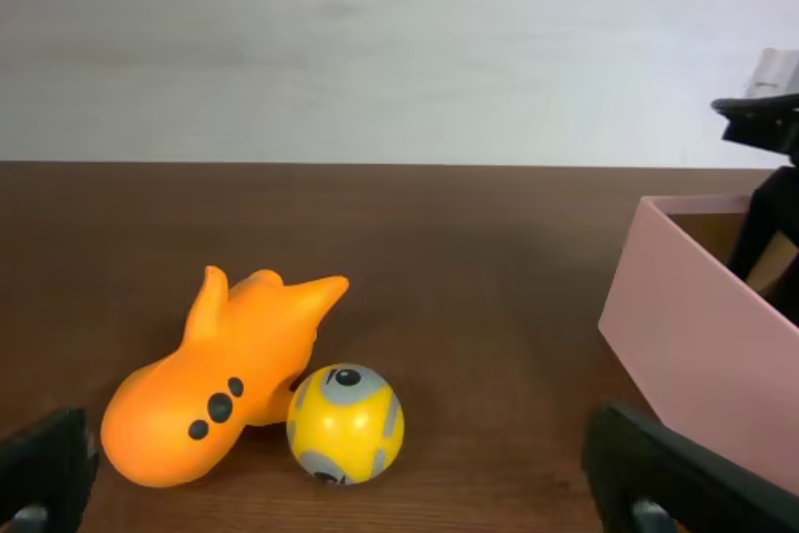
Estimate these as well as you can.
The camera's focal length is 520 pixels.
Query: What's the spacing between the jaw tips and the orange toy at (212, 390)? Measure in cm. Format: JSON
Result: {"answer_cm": 17.0}
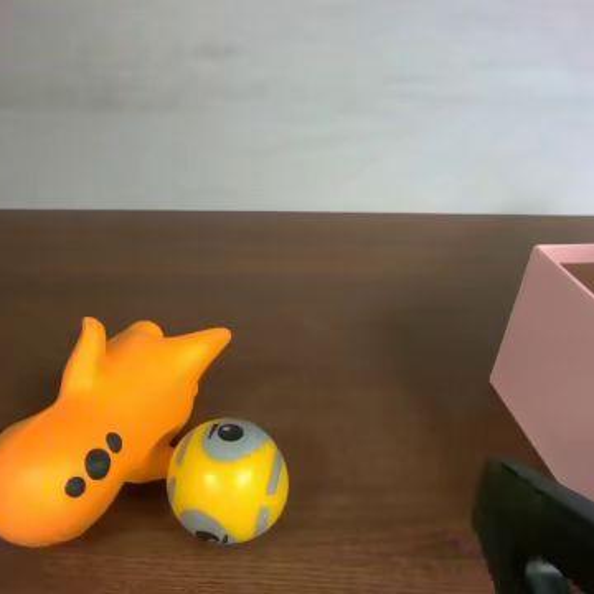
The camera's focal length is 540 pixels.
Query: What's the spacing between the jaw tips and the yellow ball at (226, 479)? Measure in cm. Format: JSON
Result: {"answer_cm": 14.6}
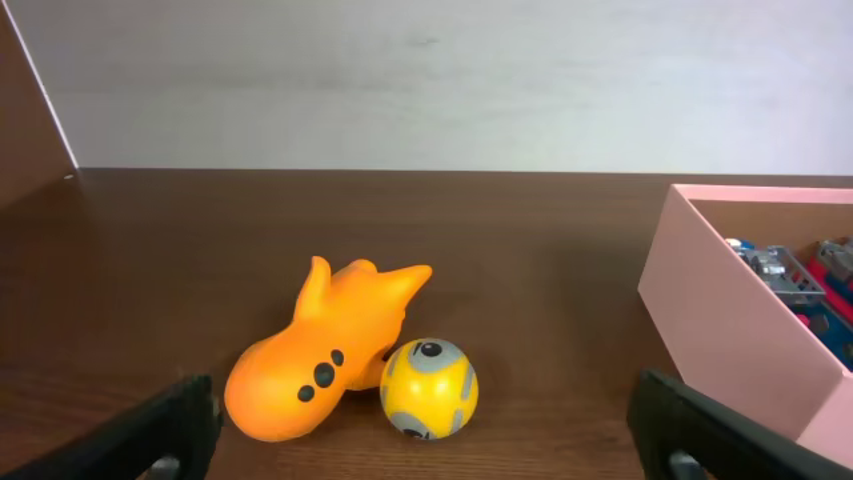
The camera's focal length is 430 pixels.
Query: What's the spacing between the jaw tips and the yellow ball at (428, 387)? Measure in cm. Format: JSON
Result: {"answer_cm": 15.2}
